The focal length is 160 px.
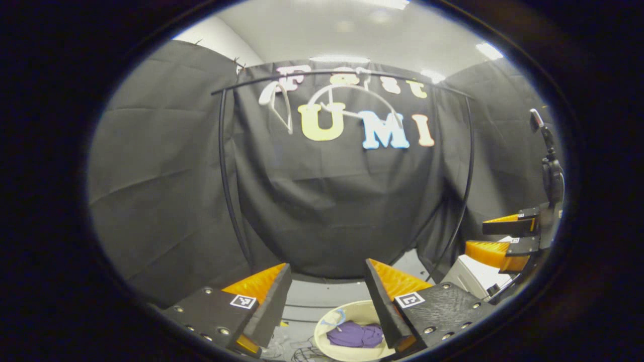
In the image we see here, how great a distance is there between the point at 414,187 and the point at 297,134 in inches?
38.58

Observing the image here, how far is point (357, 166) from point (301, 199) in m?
0.46

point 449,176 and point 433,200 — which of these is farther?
point 433,200

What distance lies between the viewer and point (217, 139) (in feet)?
2.99

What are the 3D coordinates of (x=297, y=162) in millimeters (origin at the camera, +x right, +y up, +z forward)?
(-168, 163, 1081)

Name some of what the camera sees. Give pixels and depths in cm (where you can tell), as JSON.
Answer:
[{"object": "round cream laundry hamper", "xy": [358, 309]}, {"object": "black rail", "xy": [400, 77], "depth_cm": 37.3}, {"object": "purple garment", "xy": [354, 334]}]

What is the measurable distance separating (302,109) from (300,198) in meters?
0.73

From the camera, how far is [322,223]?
1101 millimetres

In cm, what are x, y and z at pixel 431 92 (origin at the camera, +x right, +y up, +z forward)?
(104.7, 98.5, 102.6)

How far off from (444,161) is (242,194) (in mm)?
1592

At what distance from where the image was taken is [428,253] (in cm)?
114.6

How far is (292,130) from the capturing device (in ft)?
3.54

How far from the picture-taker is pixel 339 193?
107.0 cm

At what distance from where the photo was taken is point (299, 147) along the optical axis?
108.0cm

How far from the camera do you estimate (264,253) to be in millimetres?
1160

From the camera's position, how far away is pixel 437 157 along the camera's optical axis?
106.3 centimetres
